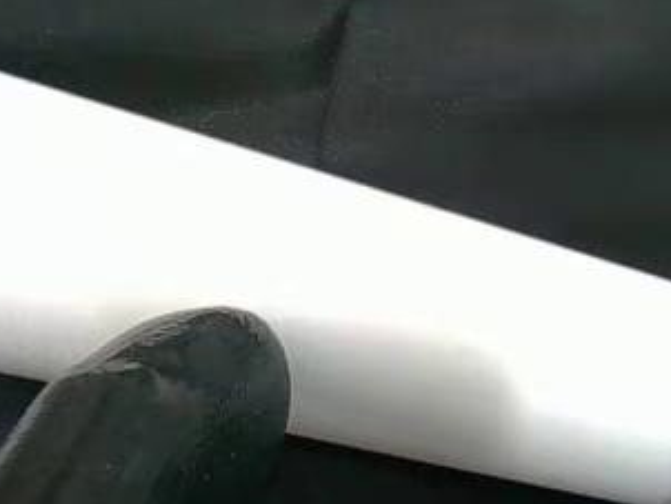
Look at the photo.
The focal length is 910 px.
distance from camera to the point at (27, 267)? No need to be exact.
about 4 inches
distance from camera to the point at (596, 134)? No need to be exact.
about 7 inches
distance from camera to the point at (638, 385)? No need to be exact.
about 4 inches
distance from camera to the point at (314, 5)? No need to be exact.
about 7 inches
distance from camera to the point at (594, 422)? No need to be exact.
about 4 inches
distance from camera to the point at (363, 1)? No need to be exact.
about 7 inches
